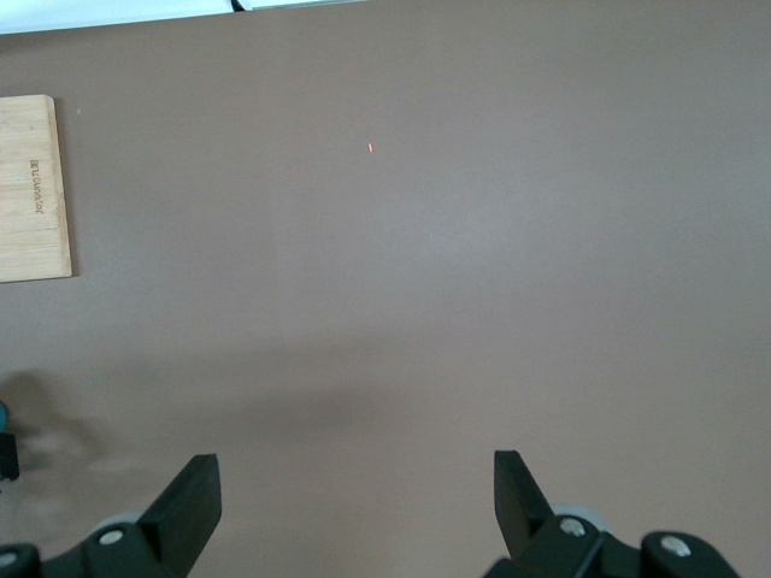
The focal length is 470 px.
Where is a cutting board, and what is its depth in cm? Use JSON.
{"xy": [33, 216], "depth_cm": 60.5}
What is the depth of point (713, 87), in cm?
59.8
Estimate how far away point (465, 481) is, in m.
0.620
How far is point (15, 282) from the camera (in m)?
0.622
